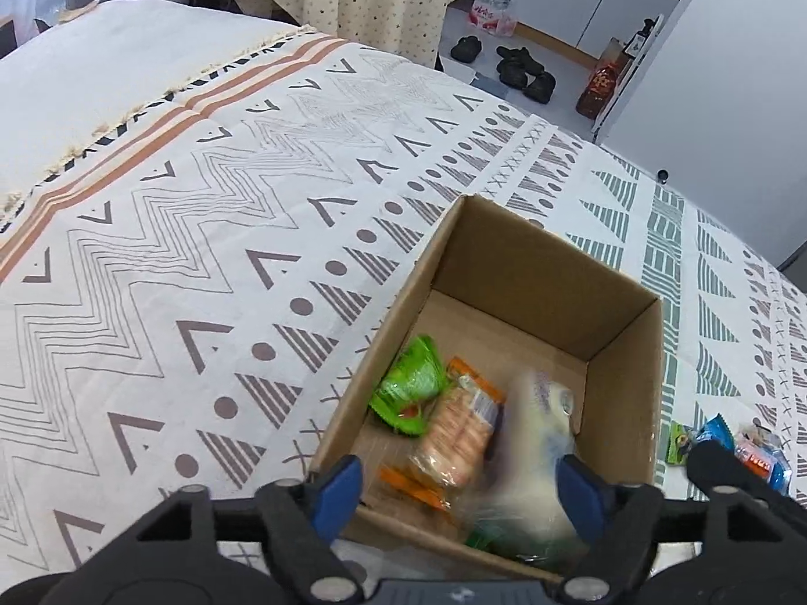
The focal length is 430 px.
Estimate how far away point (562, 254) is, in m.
0.269
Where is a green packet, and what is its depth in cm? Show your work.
Pixel: (414, 379)
Edge pixels: (391, 427), (434, 344)
Size in pixels = sqrt((434 - 391)^2 + (427 - 344)^2) = 93 px
Physical size ≈ 5.9 cm
Depth = focal length * physical size / size in pixels = 430 * 5.9 / 93 = 27.3 cm
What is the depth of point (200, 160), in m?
0.347
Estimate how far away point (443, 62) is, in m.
1.532
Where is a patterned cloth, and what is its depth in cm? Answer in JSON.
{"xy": [204, 277], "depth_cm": 28.2}
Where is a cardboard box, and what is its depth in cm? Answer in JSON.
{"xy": [505, 295], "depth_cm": 31.2}
